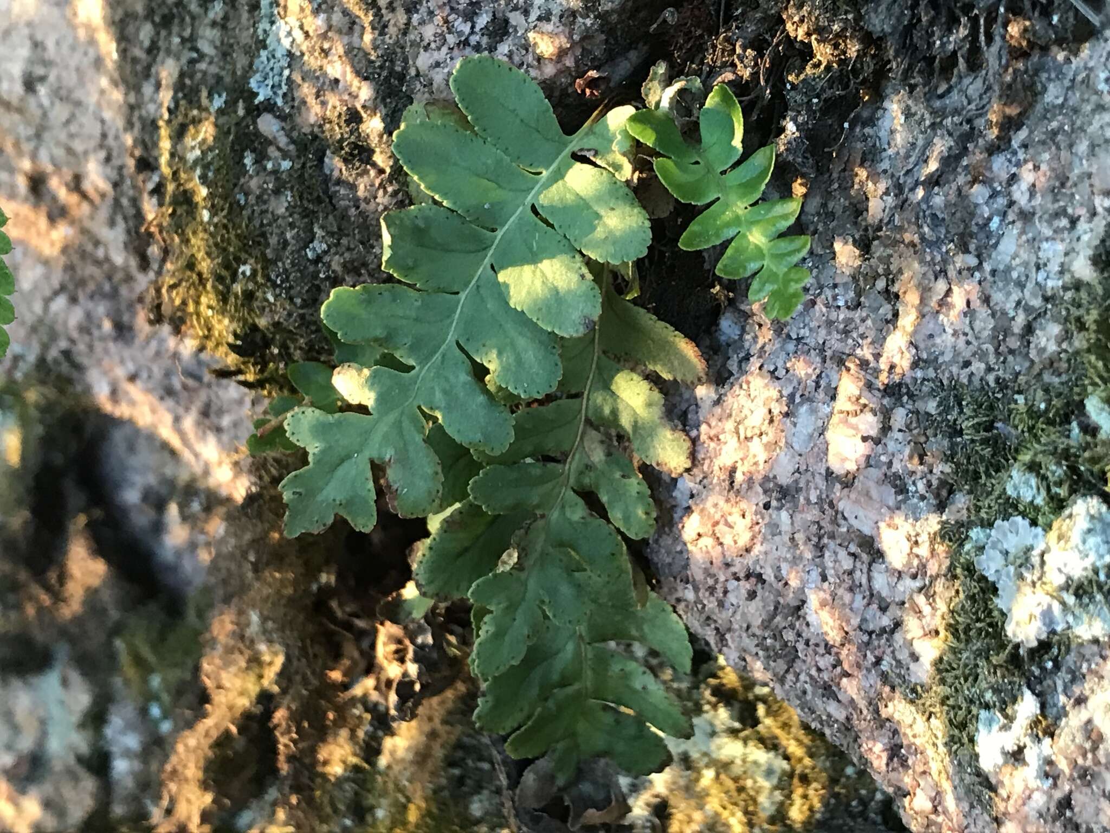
1. Need to know how much deeper the spot at <110, 293> is than the spot at <619, 671>. (in mm)
From the viewpoint, the spot at <110, 293> is farther than the spot at <619, 671> by approximately 62 mm.
2. What's the range from the camera to the leaf midrib seen at <489, 259> (mm)?
In camera coordinates, the leaf midrib seen at <489, 259> has a depth of 211 mm.
3. Give the depth of the spot at <497, 192> relative to the camera. (in mm)
The camera is separated from the spot at <497, 192> by 211 mm.
4. Please give distance of the leaf midrib seen at <489, 259> from the spot at <1109, 497>. (in mm)
The 3D distance between the leaf midrib seen at <489, 259> and the spot at <1109, 497> comes to 110 mm.
5. For this image, determine the depth of the spot at <1109, 497>. (in mm)
From the lens, the spot at <1109, 497> is about 175 mm away.
